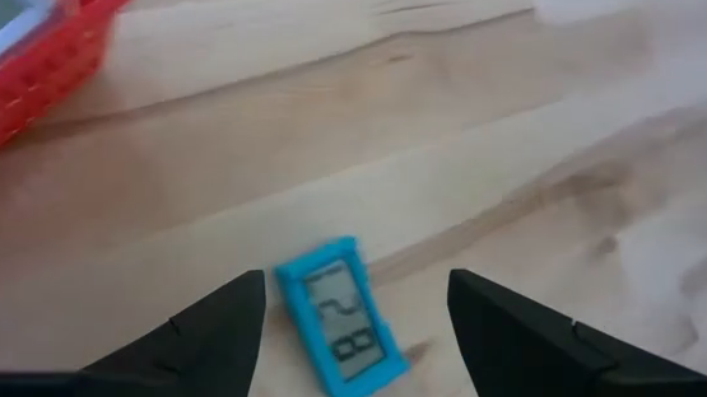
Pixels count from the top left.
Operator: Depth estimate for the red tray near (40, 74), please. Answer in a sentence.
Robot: The z-distance from the camera to the red tray is 12.2 cm.
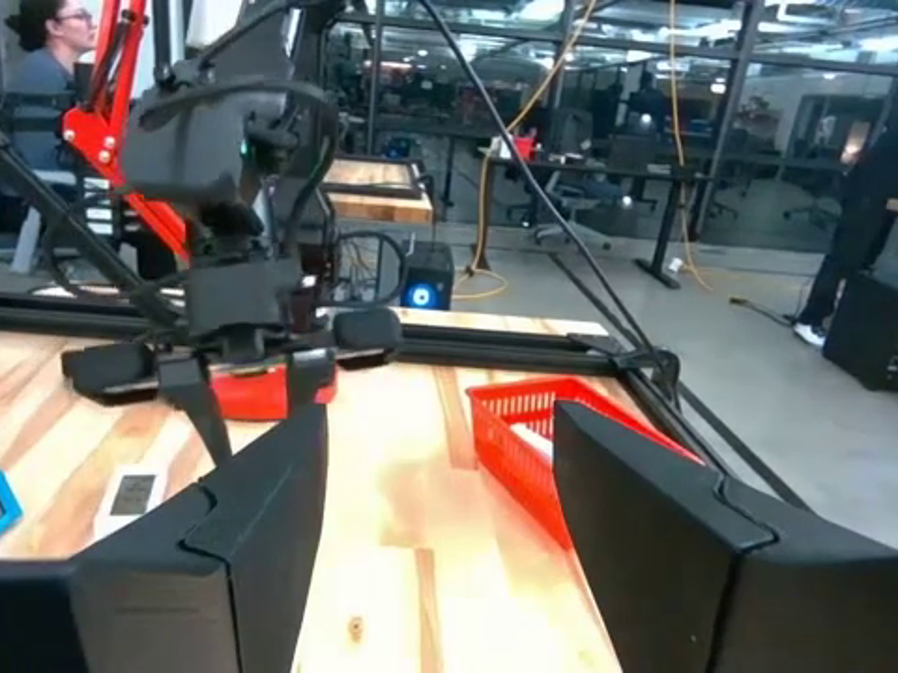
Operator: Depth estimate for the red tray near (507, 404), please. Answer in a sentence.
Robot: The z-distance from the camera to the red tray near (507, 404) is 51.4 cm.
